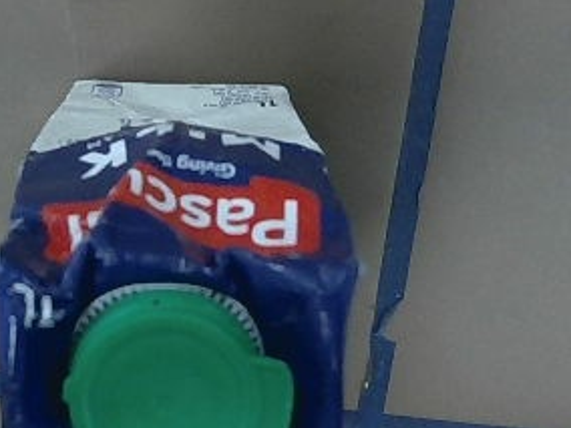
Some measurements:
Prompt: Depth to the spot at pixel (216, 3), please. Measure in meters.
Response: ~0.318 meters.

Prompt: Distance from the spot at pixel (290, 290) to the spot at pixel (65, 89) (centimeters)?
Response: ~19.1 centimeters.

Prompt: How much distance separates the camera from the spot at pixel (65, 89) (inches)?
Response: ~12.6 inches.

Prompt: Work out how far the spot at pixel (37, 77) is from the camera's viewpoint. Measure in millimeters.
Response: ~317 millimeters.

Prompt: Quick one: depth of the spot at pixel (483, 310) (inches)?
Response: ~14.2 inches.

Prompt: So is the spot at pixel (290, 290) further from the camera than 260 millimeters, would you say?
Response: No.

